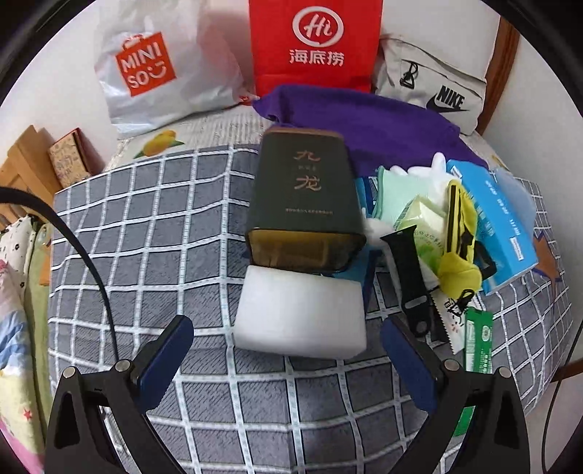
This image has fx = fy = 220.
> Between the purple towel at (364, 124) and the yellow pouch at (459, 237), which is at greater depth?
the purple towel
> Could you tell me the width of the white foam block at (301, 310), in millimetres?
about 54 mm
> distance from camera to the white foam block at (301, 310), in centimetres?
about 13.4 cm
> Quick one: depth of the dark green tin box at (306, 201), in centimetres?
about 14.5 cm
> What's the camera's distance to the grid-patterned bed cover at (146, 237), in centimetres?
about 19.6 cm
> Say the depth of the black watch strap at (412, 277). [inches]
about 6.3 in
